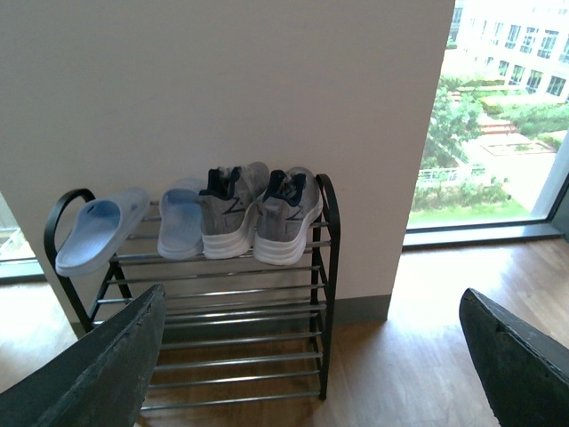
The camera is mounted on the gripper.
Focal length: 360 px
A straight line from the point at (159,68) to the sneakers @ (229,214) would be 24.5 centimetres long.
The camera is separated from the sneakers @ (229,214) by 51.2 centimetres.
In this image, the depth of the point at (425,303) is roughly 111.9 centimetres.
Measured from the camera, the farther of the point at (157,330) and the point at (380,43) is the point at (380,43).
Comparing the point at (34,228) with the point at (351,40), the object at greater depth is the point at (34,228).
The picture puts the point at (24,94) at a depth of 53.0 centimetres.
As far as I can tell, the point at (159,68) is 52.5 centimetres from the camera.
